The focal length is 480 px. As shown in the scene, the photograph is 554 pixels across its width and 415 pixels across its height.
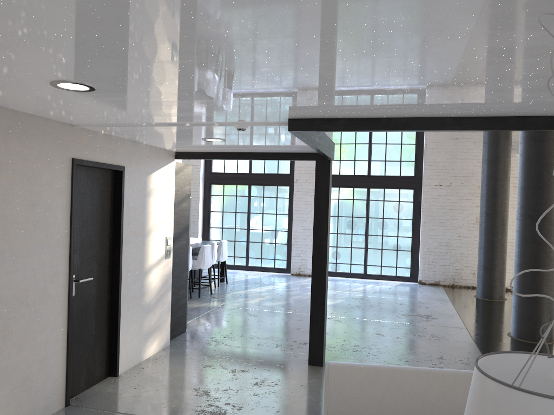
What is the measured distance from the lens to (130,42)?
5.91 feet

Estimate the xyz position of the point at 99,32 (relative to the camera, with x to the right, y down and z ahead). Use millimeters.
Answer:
(-629, -647, 1702)

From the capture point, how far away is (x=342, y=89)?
239 centimetres

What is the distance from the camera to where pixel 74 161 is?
12.7ft

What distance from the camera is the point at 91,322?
428cm

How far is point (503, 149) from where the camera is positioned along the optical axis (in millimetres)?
9292

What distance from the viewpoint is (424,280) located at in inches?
434

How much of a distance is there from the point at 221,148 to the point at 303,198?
21.9ft

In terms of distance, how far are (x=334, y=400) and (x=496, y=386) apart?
1755mm

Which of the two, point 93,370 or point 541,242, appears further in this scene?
point 541,242

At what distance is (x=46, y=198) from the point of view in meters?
3.60

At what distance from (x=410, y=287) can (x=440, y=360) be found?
5.18 m

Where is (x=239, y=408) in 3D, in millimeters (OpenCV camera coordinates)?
(-307, 1608, 3973)

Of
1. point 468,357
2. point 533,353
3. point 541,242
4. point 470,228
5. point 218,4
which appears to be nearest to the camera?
point 533,353

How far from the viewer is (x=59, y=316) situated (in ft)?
12.4

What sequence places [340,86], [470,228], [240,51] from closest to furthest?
[240,51]
[340,86]
[470,228]

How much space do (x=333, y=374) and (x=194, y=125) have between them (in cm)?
204

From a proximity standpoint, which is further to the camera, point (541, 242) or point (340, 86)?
point (541, 242)

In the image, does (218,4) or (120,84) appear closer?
(218,4)

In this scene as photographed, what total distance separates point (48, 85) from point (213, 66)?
3.41 ft

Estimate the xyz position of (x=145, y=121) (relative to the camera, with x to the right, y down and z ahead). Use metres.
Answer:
(-0.98, -0.69, 3.55)

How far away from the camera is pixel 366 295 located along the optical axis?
30.9 ft

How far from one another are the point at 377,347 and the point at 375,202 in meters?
6.13
